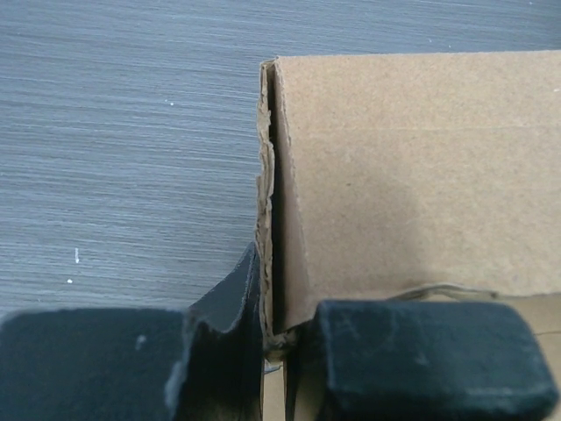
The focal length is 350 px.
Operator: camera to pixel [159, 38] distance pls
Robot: About 0.327 meters.
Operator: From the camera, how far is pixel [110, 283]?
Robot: About 0.226 meters.
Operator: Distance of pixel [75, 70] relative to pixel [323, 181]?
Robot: About 0.316 meters.
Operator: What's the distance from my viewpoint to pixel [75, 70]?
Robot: About 0.302 meters.
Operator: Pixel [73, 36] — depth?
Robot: About 0.319 meters.
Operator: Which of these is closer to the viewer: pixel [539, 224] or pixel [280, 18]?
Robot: Pixel [539, 224].
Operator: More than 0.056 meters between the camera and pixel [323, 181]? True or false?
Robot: True.
